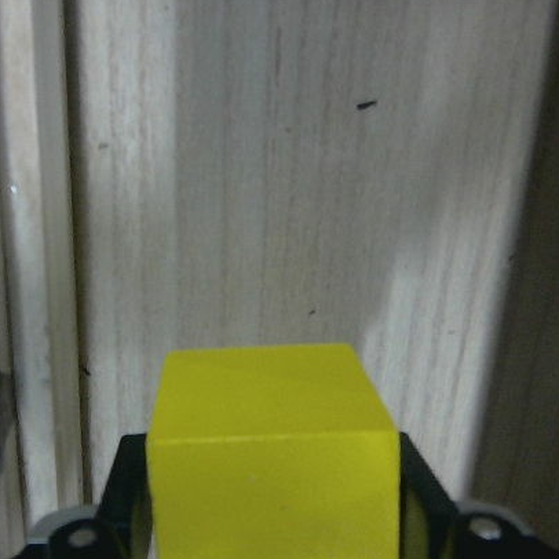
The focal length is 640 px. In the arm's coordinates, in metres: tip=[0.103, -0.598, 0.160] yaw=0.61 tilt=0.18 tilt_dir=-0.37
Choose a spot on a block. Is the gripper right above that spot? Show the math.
Block: pixel (273, 457)
Going straight down, the gripper lands at: (263, 466)
Offset right in the image ≈ -0.003 m
Offset up in the image ≈ 0.023 m
Image right, in the arm's axes = (cos(yaw), sin(yaw)) = (cos(0.61), sin(0.61)) = (0.820, 0.573)
Image up, in the arm's axes = (-sin(yaw), cos(yaw)) = (-0.573, 0.820)
Move = offset right × image right + offset up × image up = -0.003 × (0.820, 0.573) + 0.023 × (-0.573, 0.820) = (-0.016, 0.017) m
Goal = tip + move = (0.103, -0.598) + (-0.016, 0.017) = (0.087, -0.581) m
Length of the move = √((-0.016)² + 0.017²) = 0.023 m
Lined up (within 0.02 m)? 0.023 ≥ 0.02, so no
